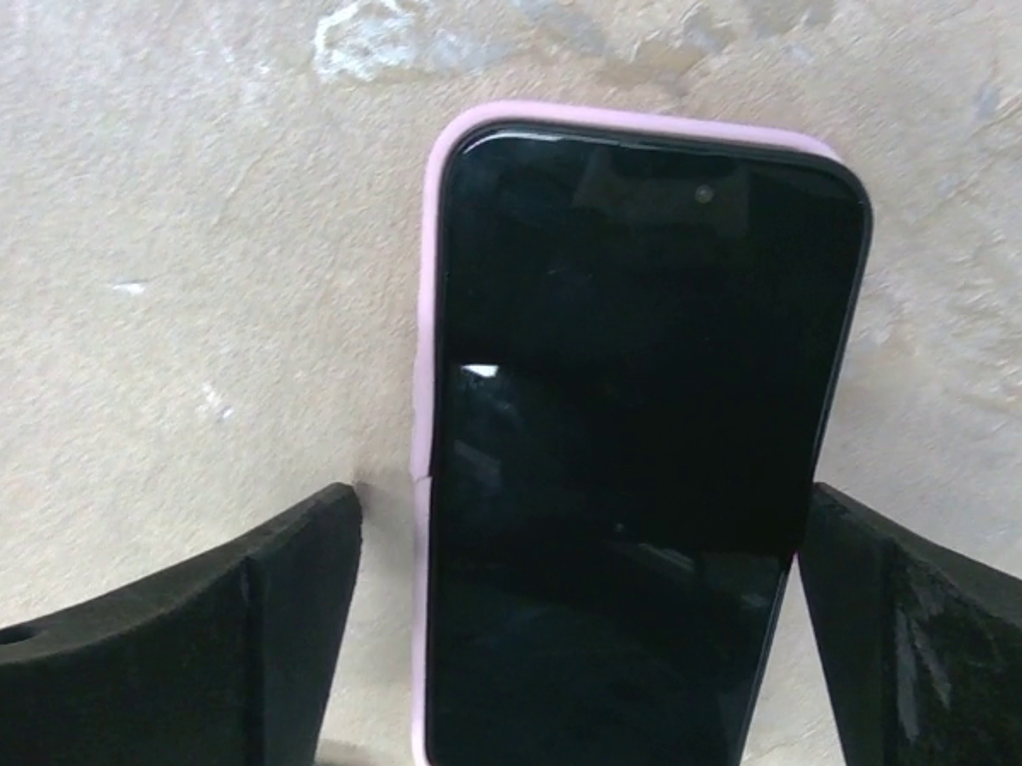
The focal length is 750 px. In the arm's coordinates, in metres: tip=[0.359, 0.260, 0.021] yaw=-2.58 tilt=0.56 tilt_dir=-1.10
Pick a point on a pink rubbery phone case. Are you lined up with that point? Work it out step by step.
Pink rubbery phone case: at (499, 111)
Spot straight below the gripper: (578, 498)
Error right in the picture ≈ -0.013 m
Error up in the picture ≈ 0.072 m
Picture right, in the arm's axes = (cos(yaw), sin(yaw)) = (cos(-2.58), sin(-2.58)) = (-0.846, -0.533)
Picture up, in the arm's axes = (-sin(yaw), cos(yaw)) = (0.533, -0.846)
Move = error right × picture right + error up × picture up = -0.013 × (-0.846, -0.533) + 0.072 × (0.533, -0.846) = (0.049, -0.054) m
New position = tip + move = (0.359, 0.260) + (0.049, -0.054) = (0.408, 0.206) m
Length of the move = √(0.049² + (-0.054)²) = 0.073 m
Lined up (within 0.02 m)? 0.073 ≥ 0.02, so no
